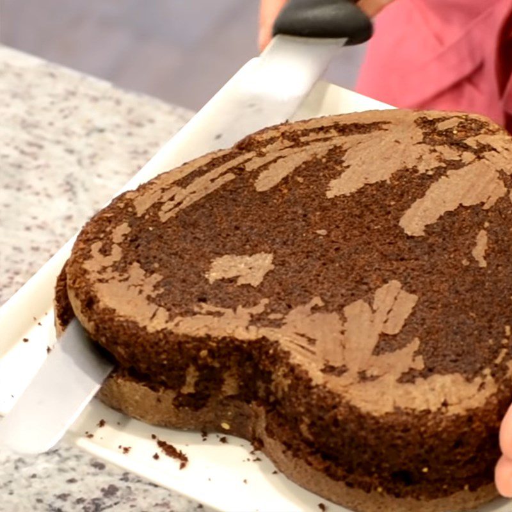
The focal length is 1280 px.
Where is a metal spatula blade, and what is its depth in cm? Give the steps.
Pixel: (272, 86)
Endpoints: (208, 148), (345, 38)
Apparent size = √((345 − 208)² + (148 − 38)²) = 176 px
Physical size ≈ 9.7 cm
Depth = focal length × physical size / apparent size = 1280 × 9.7 / 176 = 70.5 cm
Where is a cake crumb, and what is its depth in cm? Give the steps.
Pixel: (173, 452)
Endpoints: (157, 440), (187, 463)
Apparent size = √((187 − 157)² + (463 − 440)²) = 38 px
Physical size ≈ 1.7 cm
Depth = focal length × physical size / apparent size = 1280 × 1.7 / 38 = 57.3 cm
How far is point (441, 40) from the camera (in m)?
0.792
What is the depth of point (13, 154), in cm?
83.7
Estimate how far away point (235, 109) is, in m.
0.702
